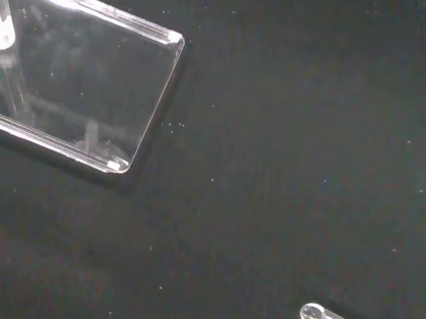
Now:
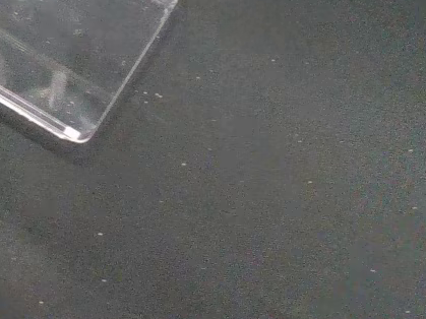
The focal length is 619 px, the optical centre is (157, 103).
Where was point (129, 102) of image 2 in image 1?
[158, 133]
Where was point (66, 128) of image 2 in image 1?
[108, 162]
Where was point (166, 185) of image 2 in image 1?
[200, 199]
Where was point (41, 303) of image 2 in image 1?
[110, 313]
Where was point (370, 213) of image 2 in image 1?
[382, 200]
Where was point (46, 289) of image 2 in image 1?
[112, 301]
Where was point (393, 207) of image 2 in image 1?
[402, 192]
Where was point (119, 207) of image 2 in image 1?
[163, 224]
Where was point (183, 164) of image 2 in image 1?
[211, 179]
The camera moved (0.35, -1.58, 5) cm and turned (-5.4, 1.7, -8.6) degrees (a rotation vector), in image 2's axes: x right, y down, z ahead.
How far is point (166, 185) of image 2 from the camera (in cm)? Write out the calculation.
Match in image 1: (200, 199)
Lens distortion: small
Without the rotation = (200, 199) rotated by (5.4, -1.7, 8.6) degrees = (171, 144)
Shift in y = 144 − 185 = -41 px
Pixels from centre = 144 − 103 = 41 px
Depth = (focal length × move down − pixels from centre × move ahead) ÷ shift = (619 × (-1.58) − 41 × 5) ÷ (-41) = (-978.02 − 205) ÷ (-41) = -1183.02 ÷ (-41) = 28.9 cm
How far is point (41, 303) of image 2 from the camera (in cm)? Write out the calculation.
Match in image 1: (110, 313)
Lens distortion: small
Without the rotation = (110, 313) rotated by (5.4, -1.7, 8.6) degrees = (67, 240)
Shift in y = 240 − 303 = -63 px
Pixels from centre = 240 − 103 = 137 px
Depth = (focal length × move down − pixels from centre × move ahead) ÷ shift = (619 × (-1.58) − 137 × 5) ÷ (-63) = (-978.02 − 685) ÷ (-63) = -1663.02 ÷ (-63) = 26.4 cm
